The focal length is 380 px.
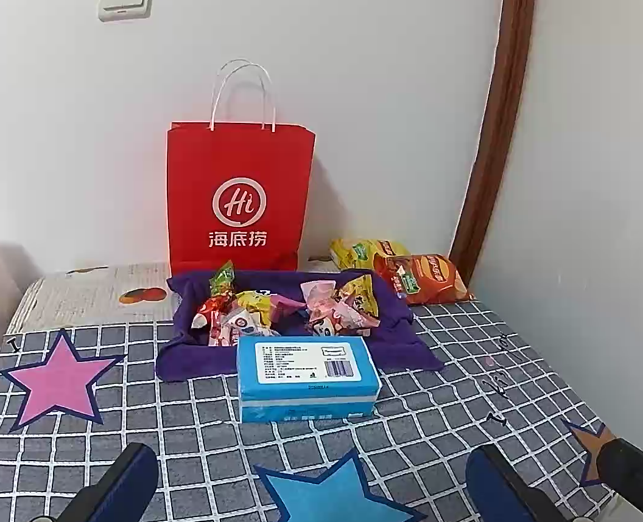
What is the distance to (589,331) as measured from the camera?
23.64 inches

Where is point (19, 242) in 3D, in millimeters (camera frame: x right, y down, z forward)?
(-577, -73, 554)

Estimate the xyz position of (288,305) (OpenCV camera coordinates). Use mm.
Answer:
(-44, 60, 508)

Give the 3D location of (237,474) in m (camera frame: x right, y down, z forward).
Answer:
(-0.084, 0.206, 0.316)

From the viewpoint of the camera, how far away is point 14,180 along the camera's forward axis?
507mm

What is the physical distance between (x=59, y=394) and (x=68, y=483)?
0.445 feet

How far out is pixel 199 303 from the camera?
0.56 m

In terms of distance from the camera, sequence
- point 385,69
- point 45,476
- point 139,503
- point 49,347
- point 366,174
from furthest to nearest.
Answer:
point 366,174
point 385,69
point 49,347
point 45,476
point 139,503

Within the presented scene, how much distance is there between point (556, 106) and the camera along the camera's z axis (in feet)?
2.15

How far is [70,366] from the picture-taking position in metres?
0.40

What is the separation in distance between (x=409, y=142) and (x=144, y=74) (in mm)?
543

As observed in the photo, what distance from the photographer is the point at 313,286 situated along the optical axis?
58.0cm

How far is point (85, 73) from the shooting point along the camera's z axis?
49.0cm

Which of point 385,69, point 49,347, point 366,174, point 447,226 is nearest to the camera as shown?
point 49,347

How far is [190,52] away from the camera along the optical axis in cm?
54.8

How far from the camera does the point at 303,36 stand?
1.973 feet

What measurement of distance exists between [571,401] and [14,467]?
0.78 meters

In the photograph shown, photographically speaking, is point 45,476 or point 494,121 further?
point 494,121

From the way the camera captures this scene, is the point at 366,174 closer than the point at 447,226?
Yes

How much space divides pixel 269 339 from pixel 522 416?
0.37 m

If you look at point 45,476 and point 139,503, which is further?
point 45,476

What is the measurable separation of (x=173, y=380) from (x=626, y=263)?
77.5 cm

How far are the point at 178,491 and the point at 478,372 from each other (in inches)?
17.81
